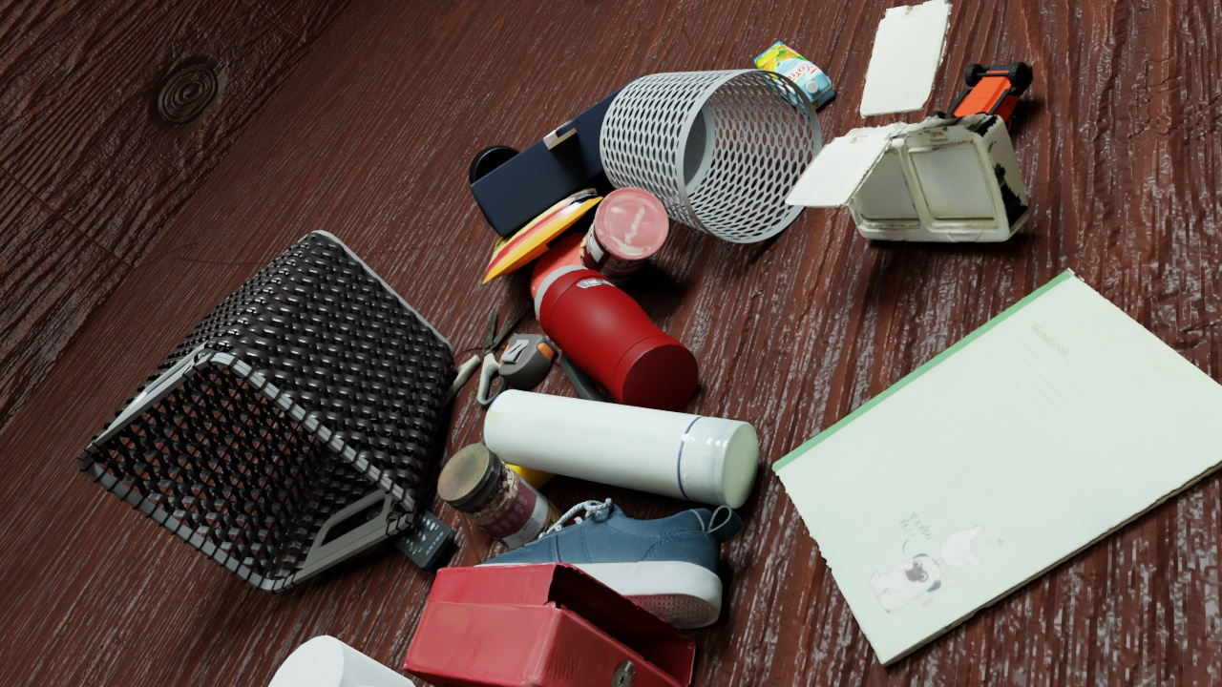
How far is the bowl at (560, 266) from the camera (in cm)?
98.4
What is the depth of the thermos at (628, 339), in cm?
83.1
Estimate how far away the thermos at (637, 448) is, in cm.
70.8
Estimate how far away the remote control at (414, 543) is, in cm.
87.9
